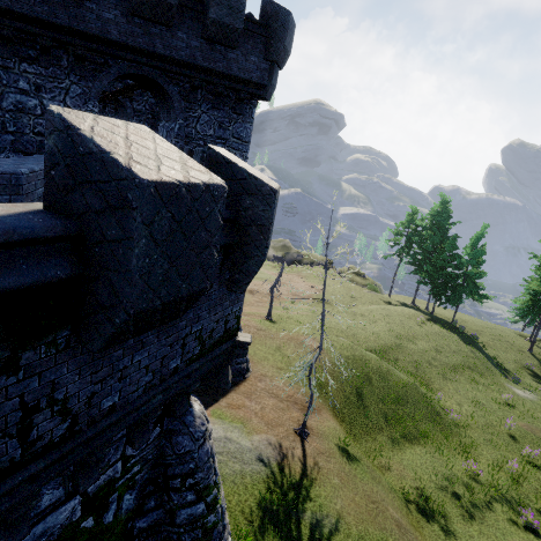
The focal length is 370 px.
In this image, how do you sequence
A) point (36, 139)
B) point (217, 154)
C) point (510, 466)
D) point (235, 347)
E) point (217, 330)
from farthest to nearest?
1. point (510, 466)
2. point (36, 139)
3. point (235, 347)
4. point (217, 330)
5. point (217, 154)

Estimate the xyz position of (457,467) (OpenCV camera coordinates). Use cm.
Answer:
(813, 864, 1752)

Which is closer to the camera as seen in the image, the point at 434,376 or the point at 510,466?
the point at 510,466

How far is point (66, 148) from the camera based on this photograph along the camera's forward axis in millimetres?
3371

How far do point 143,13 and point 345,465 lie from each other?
55.9 ft

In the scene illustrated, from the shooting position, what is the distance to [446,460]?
17379 millimetres

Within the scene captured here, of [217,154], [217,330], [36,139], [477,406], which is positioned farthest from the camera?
[477,406]

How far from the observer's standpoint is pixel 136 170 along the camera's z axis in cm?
312

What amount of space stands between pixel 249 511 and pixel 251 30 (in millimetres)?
16232

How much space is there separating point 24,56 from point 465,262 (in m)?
38.7

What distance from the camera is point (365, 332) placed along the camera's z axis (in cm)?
3035

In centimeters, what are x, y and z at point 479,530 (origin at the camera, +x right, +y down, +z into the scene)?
(734, 920, 1432)

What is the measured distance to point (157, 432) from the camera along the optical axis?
6.71 m

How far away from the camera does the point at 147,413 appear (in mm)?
5472

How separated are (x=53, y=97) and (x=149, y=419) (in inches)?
434

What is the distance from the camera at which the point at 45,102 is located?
36.7 ft

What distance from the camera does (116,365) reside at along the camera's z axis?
4.46 meters

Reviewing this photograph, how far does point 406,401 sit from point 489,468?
169 inches

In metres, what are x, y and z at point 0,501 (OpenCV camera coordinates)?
(-2.75, 2.33, 3.67)

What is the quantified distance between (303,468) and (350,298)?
107 ft

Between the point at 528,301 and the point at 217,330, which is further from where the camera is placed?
the point at 528,301

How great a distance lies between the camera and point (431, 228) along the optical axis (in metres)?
44.8

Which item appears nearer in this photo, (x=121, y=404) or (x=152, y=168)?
(x=152, y=168)
